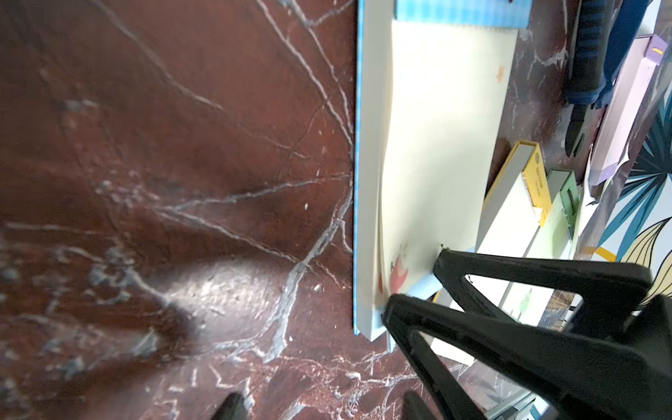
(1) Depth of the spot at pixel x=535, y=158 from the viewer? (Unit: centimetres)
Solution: 21.7 centimetres.
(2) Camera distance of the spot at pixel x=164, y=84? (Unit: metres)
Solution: 0.077 metres.
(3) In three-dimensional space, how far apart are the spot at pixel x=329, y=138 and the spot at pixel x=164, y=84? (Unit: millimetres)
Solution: 56 millimetres.
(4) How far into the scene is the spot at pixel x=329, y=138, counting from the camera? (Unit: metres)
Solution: 0.116 metres.
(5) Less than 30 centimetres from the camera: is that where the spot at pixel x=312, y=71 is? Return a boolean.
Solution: True
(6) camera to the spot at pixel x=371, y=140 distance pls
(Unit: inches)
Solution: 4.6 inches.
